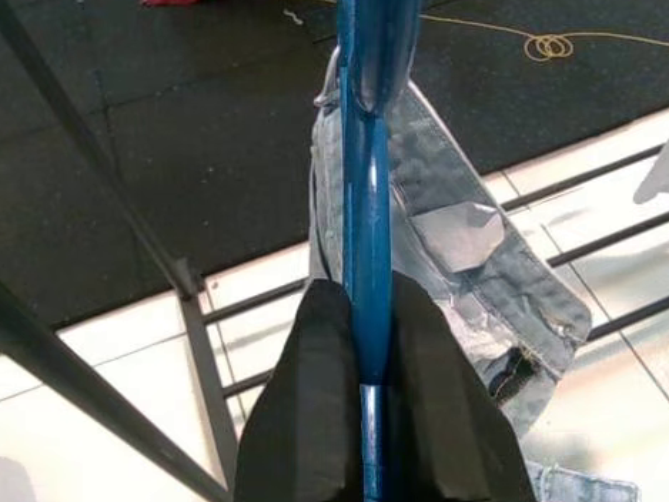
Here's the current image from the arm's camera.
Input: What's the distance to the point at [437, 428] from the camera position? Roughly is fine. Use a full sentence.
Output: From where the picture was taken, the point at [437, 428] is about 7 cm away.
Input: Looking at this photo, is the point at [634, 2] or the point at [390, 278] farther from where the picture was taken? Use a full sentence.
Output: Ranking the point at [634, 2] and the point at [390, 278] by depth, the farther comes out as the point at [634, 2].
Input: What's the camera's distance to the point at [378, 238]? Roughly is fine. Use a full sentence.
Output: From the look of it, the point at [378, 238] is 8 cm from the camera.
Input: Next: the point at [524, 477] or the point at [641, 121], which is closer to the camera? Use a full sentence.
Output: Between the point at [524, 477] and the point at [641, 121], the one closer to the camera is the point at [524, 477].
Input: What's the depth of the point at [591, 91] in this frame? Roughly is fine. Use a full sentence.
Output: The distance from the camera to the point at [591, 91] comes out to 110 cm.
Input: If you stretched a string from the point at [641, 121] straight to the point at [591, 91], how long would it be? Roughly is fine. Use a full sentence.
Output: Measured point to point, the point at [641, 121] and the point at [591, 91] are 10 cm apart.
